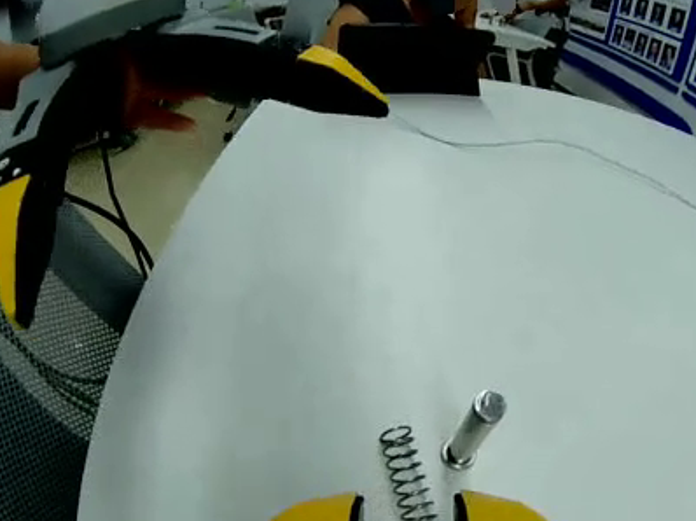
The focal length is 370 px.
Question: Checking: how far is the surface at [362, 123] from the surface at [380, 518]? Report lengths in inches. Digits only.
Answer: 16.4

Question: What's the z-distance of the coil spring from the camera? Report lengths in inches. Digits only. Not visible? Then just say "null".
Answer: 5.3

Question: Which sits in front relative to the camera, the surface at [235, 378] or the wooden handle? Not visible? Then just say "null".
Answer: null

